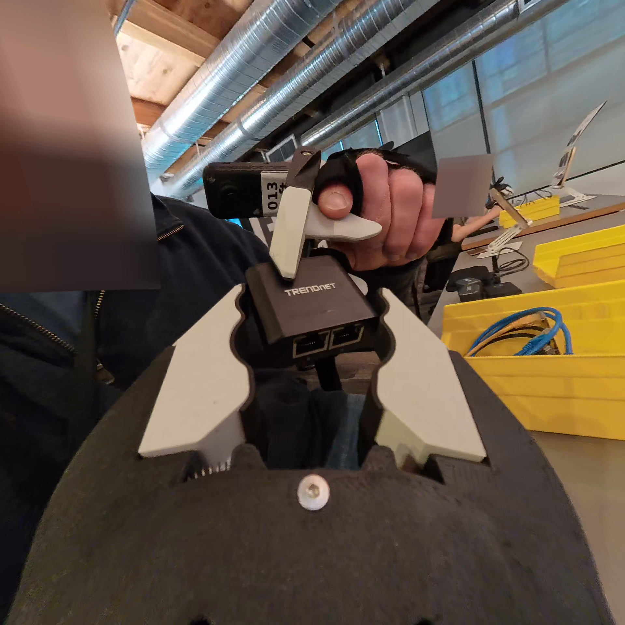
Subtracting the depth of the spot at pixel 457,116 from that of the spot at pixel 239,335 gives -391 cm.
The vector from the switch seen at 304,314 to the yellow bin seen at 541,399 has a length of 31 cm.
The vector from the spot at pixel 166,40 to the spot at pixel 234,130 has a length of 119 cm.
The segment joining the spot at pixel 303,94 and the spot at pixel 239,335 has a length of 406 cm.
